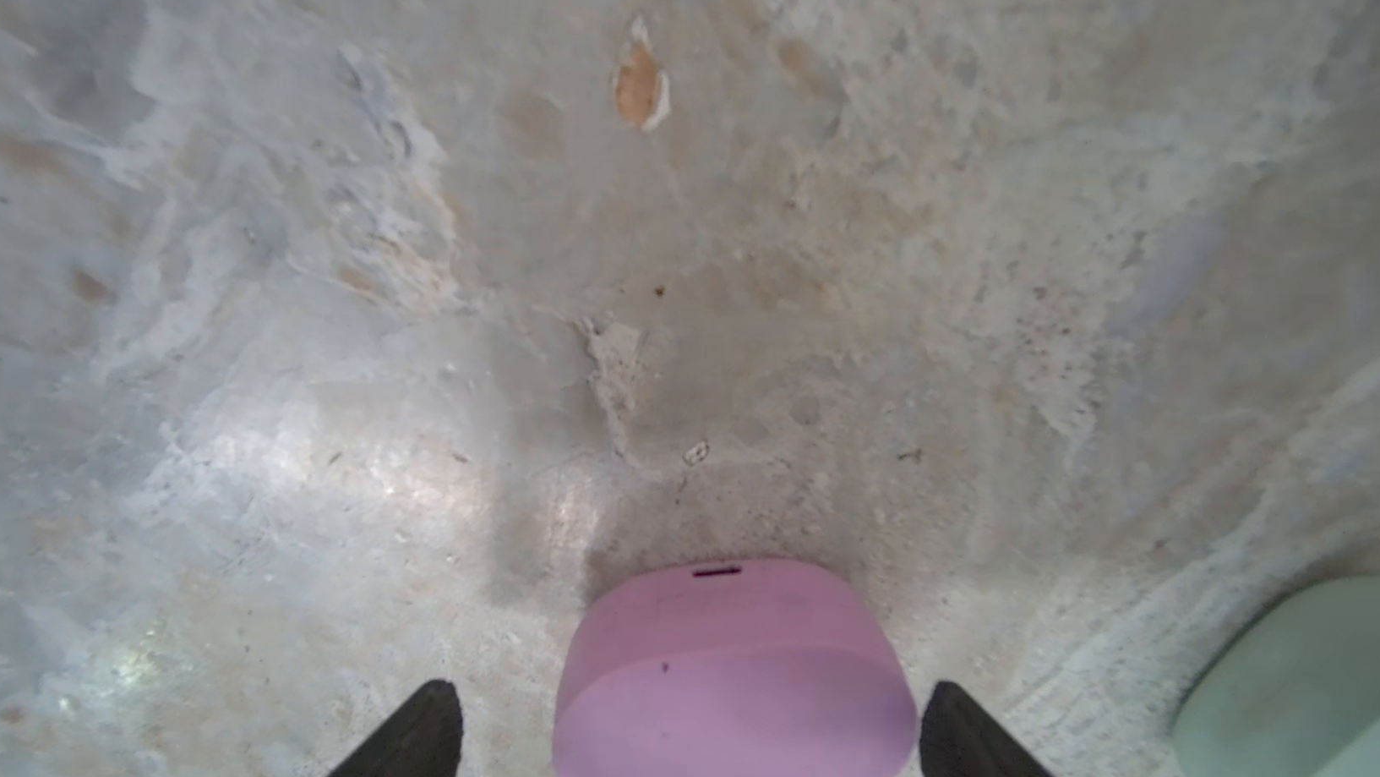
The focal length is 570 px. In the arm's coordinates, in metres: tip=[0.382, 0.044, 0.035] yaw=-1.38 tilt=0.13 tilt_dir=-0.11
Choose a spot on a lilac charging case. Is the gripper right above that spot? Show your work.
Lilac charging case: pixel (730, 704)
Spot straight below the gripper: (670, 719)
Error right in the image ≈ 0.010 m
Error up in the image ≈ 0.007 m
Image right, in the arm's axes = (cos(yaw), sin(yaw)) = (cos(-1.38), sin(-1.38)) = (0.190, -0.982)
Image up, in the arm's axes = (-sin(yaw), cos(yaw)) = (0.982, 0.190)
Move = error right × image right + error up × image up = 0.010 × (0.190, -0.982) + 0.007 × (0.982, 0.190) = (0.009, -0.008) m
Target = tip + move = (0.382, 0.044) + (0.009, -0.008) = (0.391, 0.036) m
Distance to move = √(0.009² + (-0.008)²) = 0.012 m
Lined up (within 0.02 m)? 0.012 < 0.02, so yes
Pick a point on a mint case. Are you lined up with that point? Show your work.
Mint case: pixel (1343, 713)
Spot straight below the gripper: (670, 719)
Error right in the image ≈ 0.118 m
Error up in the image ≈ -0.004 m
Image right, in the arm's axes = (cos(yaw), sin(yaw)) = (cos(-1.38), sin(-1.38)) = (0.190, -0.982)
Image up, in the arm's axes = (-sin(yaw), cos(yaw)) = (0.982, 0.190)
Move = error right × image right + error up × image up = 0.118 × (0.190, -0.982) + (-0.004) × (0.982, 0.190) = (0.018, -0.117) m
Target = tip + move = (0.382, 0.044) + (0.018, -0.117) = (0.400, -0.073) m
Distance to move = √(0.018² + (-0.117)²) = 0.118 m
Lined up (within 0.02 m)? 0.118 ≥ 0.02, so no
